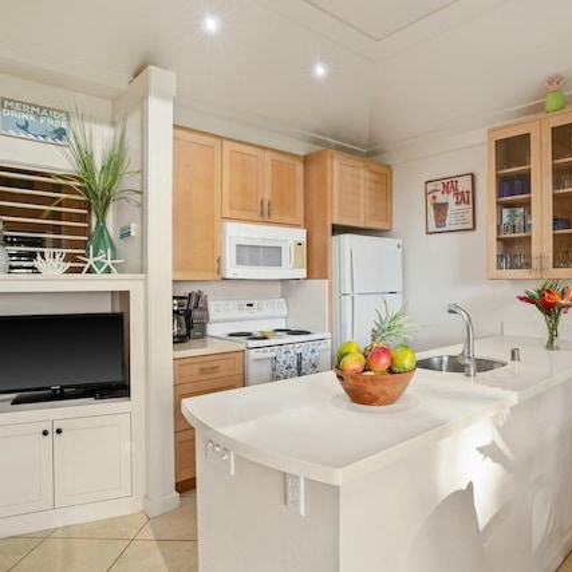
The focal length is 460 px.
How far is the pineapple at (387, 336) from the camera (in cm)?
160.9
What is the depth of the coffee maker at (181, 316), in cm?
336.7
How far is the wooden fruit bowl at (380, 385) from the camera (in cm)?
149.8
